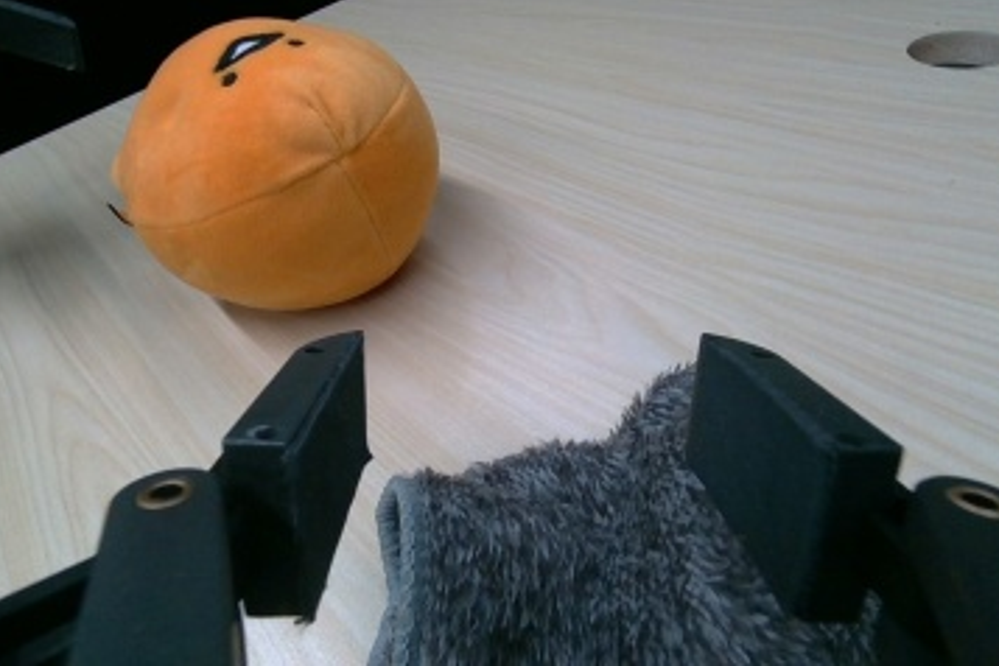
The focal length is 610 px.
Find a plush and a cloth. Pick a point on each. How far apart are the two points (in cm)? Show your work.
Plush: pixel (275, 163), depth: about 20.3 cm
Cloth: pixel (577, 569), depth: about 13.2 cm
Gap in the image plane: about 13.9 cm
Depth gap = 20.3 - 13.2 = 7.1 cm
Total distance = sqrt(gap in the image plane^2 + depth gap^2) = sqrt(13.9^2 + 7.1^2) = 15.6 cm
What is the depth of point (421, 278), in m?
0.273
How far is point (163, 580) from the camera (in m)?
0.053
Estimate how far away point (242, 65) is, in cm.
20.5
